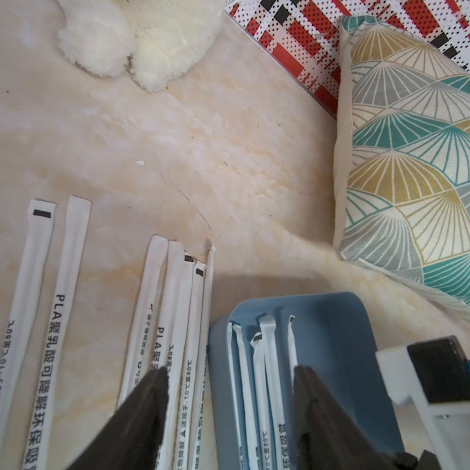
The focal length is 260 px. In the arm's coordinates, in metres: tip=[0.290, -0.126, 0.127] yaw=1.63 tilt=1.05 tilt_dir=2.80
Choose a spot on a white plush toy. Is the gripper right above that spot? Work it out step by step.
White plush toy: at (160, 31)
Where the gripper would land: (135, 376)
Offset right in the picture: about -0.032 m (measured in the arm's xy plane; from this camera angle, the point appears right of the landing spot)
Offset up in the picture: about 0.266 m
Picture right, in the arm's axes = (cos(yaw), sin(yaw)) = (cos(1.63), sin(1.63)) = (-0.059, 0.998)
Picture up, in the arm's axes = (-sin(yaw), cos(yaw)) = (-0.998, -0.059)
Move = offset right * picture right + offset up * picture up = -0.032 * (-0.059, 0.998) + 0.266 * (-0.998, -0.059) = (-0.264, -0.048) m
Target = tip + move = (0.290, -0.126) + (-0.264, -0.048) = (0.026, -0.174) m
Distance to move = sqrt((-0.264)^2 + (-0.048)^2) = 0.268 m
Lined up (within 0.02 m)? 0.268 >= 0.02, so no
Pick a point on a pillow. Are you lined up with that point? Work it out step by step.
Pillow: at (450, 217)
Where the gripper would land: (135, 376)
Offset right in the picture: about 0.251 m
Offset up in the picture: about 0.131 m
Picture right, in the arm's axes = (cos(yaw), sin(yaw)) = (cos(1.63), sin(1.63)) = (-0.059, 0.998)
Picture up, in the arm's axes = (-sin(yaw), cos(yaw)) = (-0.998, -0.059)
Move = offset right * picture right + offset up * picture up = 0.251 * (-0.059, 0.998) + 0.131 * (-0.998, -0.059) = (-0.146, 0.243) m
Target = tip + move = (0.290, -0.126) + (-0.146, 0.243) = (0.144, 0.117) m
Distance to move = sqrt((-0.146)^2 + 0.243^2) = 0.283 m
Lined up (within 0.02 m)? 0.283 >= 0.02, so no
